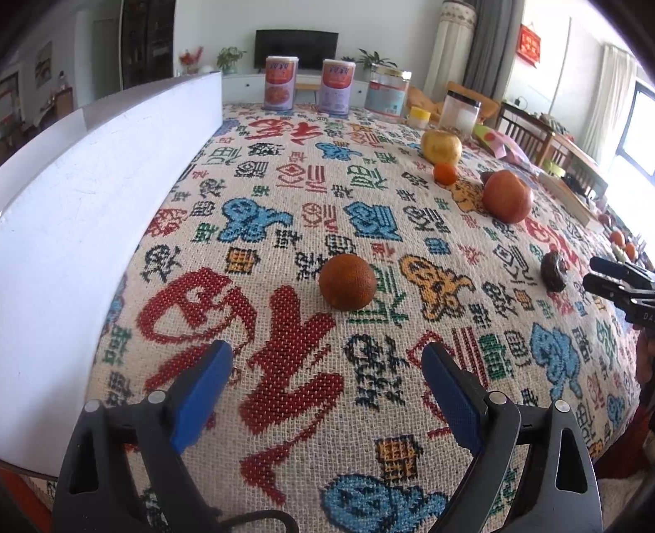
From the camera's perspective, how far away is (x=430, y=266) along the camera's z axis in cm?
18.5

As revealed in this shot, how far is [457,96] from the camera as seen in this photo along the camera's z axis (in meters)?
0.426

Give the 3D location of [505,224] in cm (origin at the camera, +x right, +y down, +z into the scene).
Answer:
(22.0, -5.3, 25.9)

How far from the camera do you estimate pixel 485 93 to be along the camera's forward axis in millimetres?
1762

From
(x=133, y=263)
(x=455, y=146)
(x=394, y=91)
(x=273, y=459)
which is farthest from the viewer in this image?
(x=394, y=91)

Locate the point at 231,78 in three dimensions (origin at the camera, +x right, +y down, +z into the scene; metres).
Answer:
(-1.014, -2.010, 2.068)

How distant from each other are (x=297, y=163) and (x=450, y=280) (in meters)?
0.204

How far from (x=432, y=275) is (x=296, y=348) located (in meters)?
0.112

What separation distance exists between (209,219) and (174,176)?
8.8 cm

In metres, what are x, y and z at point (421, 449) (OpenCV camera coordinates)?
(0.046, 0.089, 0.096)

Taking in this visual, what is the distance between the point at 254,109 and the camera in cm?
45.4

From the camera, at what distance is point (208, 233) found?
7.07 inches

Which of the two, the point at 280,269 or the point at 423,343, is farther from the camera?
the point at 280,269

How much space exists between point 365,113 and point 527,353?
1.774 ft

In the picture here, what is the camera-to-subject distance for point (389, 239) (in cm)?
19.9

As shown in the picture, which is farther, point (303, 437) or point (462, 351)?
point (462, 351)

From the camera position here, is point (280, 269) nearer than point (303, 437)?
No

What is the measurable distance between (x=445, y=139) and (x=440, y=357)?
32.5 centimetres

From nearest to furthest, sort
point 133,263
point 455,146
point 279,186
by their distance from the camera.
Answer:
point 133,263, point 279,186, point 455,146

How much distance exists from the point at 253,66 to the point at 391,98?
2.632 m

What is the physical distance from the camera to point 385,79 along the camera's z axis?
0.418 m

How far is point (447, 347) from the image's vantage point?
138 mm

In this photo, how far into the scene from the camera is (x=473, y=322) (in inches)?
5.99
